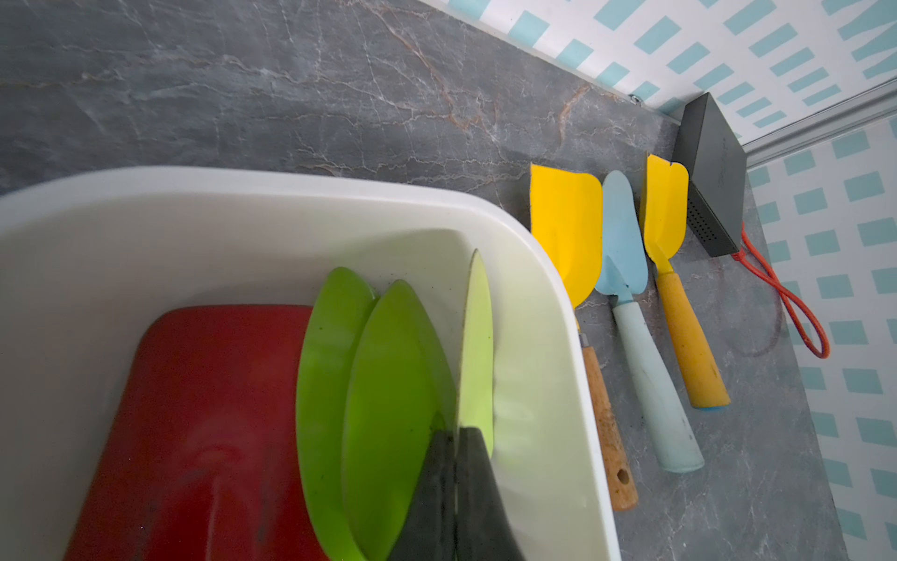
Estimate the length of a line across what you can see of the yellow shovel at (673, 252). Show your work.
Real size ≈ 19.8 cm
Edges: (655, 156), (703, 407)
Size in pixels = √((703 − 655)² + (407 − 156)²) = 256 px
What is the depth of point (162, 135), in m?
0.121
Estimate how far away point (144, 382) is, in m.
0.096
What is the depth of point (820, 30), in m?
0.311
